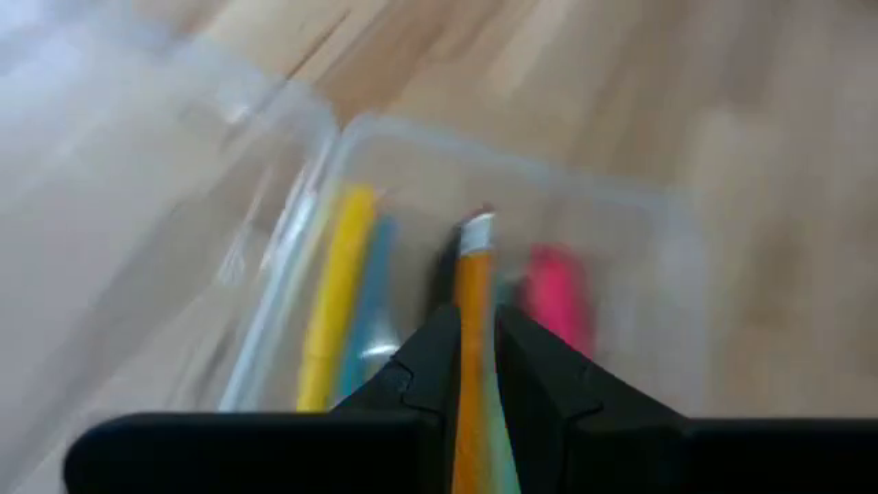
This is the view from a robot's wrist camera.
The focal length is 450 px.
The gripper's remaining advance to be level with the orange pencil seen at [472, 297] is 4.6 cm.
